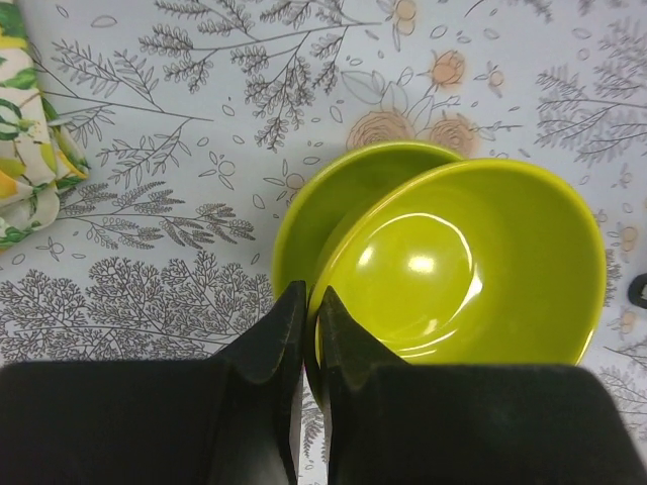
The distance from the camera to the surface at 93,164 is 19.9 centimetres.
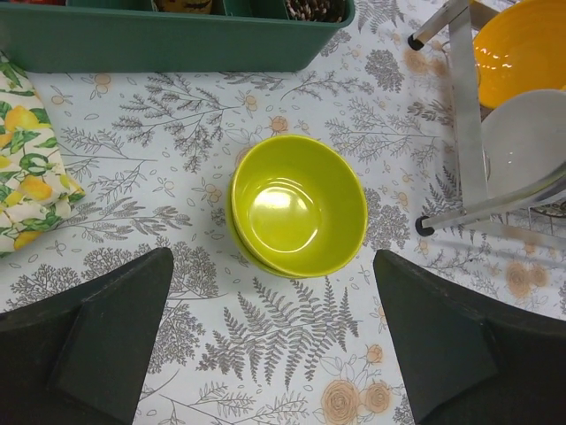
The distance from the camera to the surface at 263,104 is 36.2 centimetres.
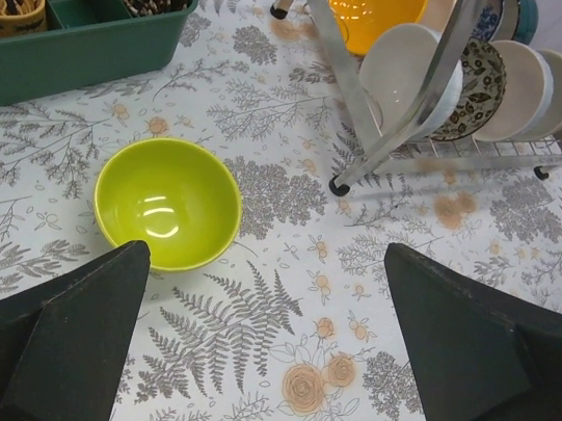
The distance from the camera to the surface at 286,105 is 47.3 centimetres.
